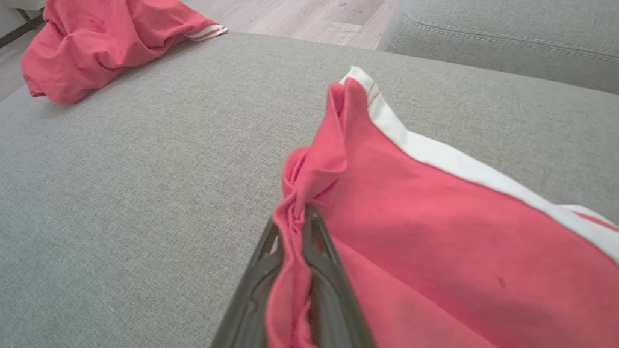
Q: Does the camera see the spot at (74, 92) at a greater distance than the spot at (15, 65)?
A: No
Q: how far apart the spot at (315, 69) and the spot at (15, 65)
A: Roughly 1.865m
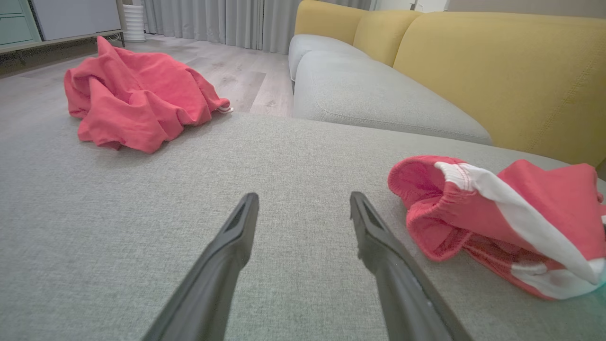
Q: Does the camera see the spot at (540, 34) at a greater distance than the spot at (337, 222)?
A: Yes
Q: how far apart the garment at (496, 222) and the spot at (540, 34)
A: Roughly 0.850m
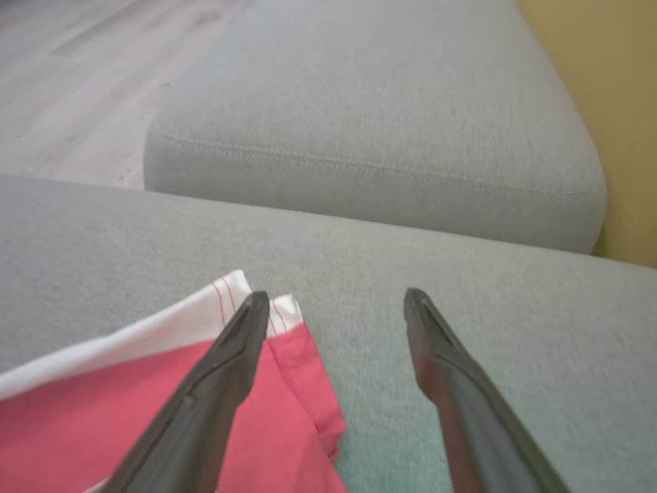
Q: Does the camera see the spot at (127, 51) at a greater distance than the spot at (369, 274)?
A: Yes
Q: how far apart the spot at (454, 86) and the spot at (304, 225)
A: Roughly 0.295m
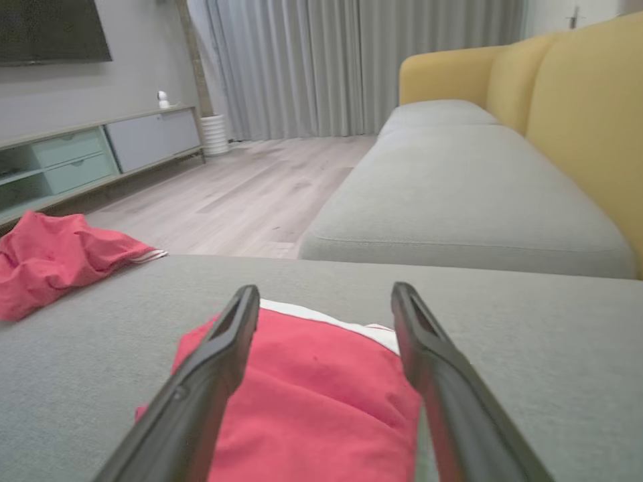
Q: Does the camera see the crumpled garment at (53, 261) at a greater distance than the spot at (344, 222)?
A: No
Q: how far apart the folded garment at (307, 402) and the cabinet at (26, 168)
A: Roughly 2.377m
